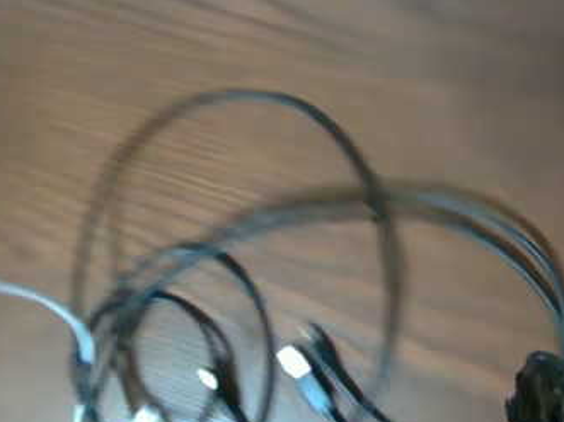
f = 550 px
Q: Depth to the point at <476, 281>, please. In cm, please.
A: Its depth is about 35.2 cm.
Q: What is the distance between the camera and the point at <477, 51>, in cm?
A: Close to 37.4 cm.
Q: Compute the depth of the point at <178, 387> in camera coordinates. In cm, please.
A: About 37.0 cm.
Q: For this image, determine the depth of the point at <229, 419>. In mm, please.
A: About 361 mm from the camera.
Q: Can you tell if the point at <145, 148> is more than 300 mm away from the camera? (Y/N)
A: Y.
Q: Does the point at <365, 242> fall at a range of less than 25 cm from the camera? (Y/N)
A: N.
